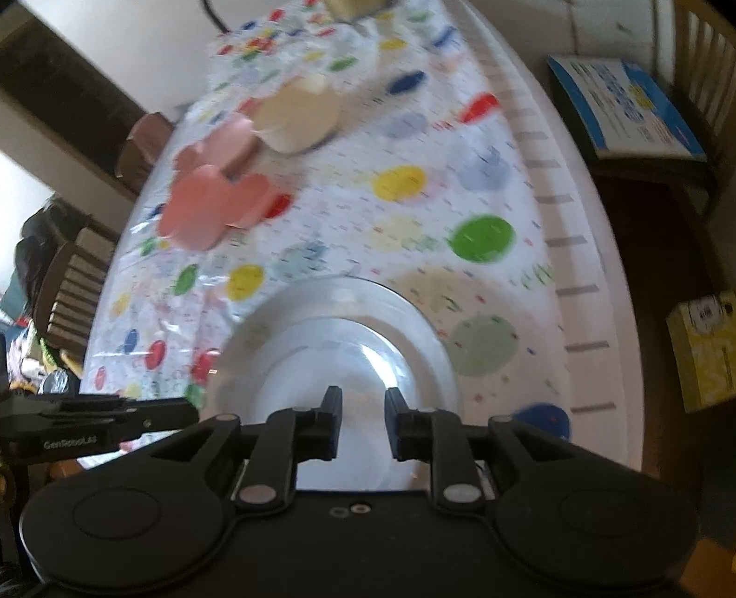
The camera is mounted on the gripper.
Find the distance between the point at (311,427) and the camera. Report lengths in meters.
0.095 m.
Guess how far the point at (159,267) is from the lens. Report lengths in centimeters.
44.8 cm.
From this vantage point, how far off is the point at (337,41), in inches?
21.2 in.
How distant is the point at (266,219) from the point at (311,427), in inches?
12.3 in.
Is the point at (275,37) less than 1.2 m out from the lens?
Yes.
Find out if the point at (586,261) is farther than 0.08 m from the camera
Yes.
